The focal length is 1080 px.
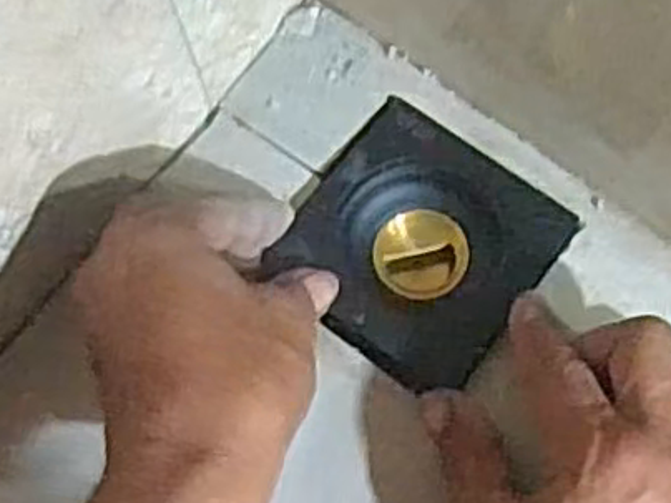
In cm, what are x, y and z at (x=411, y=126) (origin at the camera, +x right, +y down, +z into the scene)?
(3.4, -5.5, 47.9)

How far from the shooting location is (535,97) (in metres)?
0.440

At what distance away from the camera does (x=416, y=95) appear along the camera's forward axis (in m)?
0.484

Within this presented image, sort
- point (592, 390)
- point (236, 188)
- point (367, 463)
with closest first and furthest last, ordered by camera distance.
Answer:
point (592, 390) < point (367, 463) < point (236, 188)

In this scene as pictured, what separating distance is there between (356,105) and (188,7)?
0.096m

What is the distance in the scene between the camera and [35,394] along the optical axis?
0.448 meters

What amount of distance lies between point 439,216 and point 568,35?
0.392ft

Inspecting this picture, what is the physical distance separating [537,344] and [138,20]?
192 mm

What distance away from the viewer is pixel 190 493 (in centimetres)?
31.7

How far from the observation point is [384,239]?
1.557 ft

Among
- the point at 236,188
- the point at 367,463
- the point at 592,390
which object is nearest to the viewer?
the point at 592,390

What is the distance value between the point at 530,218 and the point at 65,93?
0.200m

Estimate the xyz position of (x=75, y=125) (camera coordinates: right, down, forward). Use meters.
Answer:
(-0.095, -0.046, 0.403)

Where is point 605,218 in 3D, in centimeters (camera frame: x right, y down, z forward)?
(11.6, -1.4, 46.1)

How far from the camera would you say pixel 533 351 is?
417 millimetres

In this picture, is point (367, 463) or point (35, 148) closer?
point (35, 148)

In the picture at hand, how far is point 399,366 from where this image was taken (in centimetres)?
44.3

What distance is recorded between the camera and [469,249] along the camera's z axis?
477 mm

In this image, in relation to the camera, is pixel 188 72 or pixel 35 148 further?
pixel 188 72

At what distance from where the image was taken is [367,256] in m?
0.473

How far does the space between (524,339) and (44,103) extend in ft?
0.654

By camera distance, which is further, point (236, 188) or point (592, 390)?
point (236, 188)
